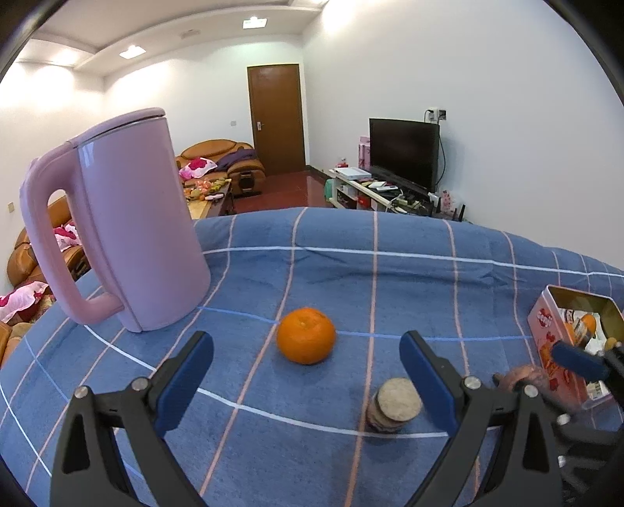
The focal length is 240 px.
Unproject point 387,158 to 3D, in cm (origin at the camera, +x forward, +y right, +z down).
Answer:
(160.3, 62.9, -82.4)

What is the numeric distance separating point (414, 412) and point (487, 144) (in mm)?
1414

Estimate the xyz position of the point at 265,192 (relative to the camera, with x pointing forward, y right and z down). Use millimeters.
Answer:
(3182, -544, -1039)

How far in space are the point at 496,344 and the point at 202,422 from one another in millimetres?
265

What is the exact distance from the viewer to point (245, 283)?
269 mm

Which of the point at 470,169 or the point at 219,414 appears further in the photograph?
the point at 470,169

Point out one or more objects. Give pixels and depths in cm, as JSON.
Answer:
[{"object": "kettle", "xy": [129, 230], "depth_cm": 16.7}, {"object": "orange", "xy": [306, 335], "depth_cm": 17.3}]

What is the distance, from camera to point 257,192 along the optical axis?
3.025 meters

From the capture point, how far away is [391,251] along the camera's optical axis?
0.776 ft

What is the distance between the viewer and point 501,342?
0.168m

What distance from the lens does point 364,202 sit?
1797 mm

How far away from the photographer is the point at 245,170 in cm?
282.3

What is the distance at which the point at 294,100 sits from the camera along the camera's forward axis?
3383mm

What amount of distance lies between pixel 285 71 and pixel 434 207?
365.1 cm

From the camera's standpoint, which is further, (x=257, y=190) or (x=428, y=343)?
(x=257, y=190)

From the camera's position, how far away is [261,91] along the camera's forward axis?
10.294 ft

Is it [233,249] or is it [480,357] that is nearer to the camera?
[480,357]

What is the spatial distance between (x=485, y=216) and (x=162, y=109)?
146.1 cm
